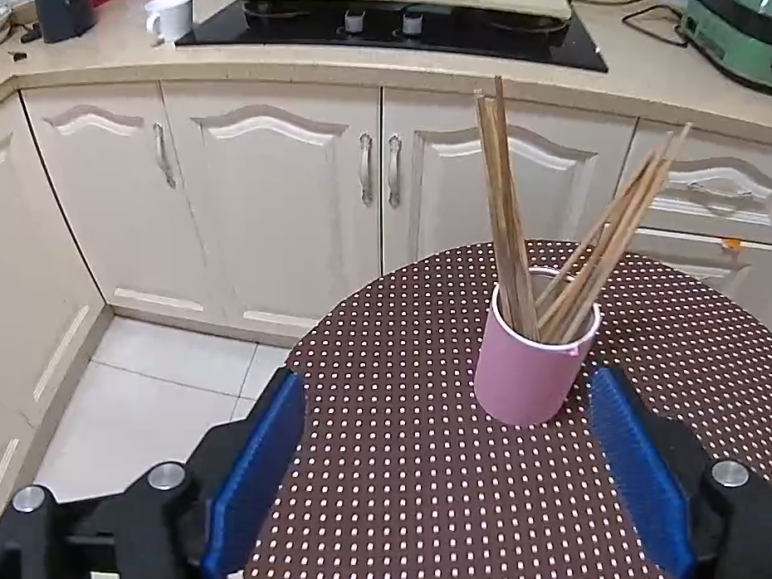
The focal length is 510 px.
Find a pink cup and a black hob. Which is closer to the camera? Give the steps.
Pink cup: pixel (532, 369), depth ≈ 34.5 cm
Black hob: pixel (395, 30), depth ≈ 79.2 cm
Comparison: 34.5 < 79.2
Closer to the camera: pink cup
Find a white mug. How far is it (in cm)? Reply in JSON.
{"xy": [170, 17], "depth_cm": 74.3}
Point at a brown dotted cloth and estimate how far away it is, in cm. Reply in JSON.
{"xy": [445, 560], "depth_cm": 30.7}
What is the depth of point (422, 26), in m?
0.824
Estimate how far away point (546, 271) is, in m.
0.387
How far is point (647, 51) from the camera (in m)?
0.880
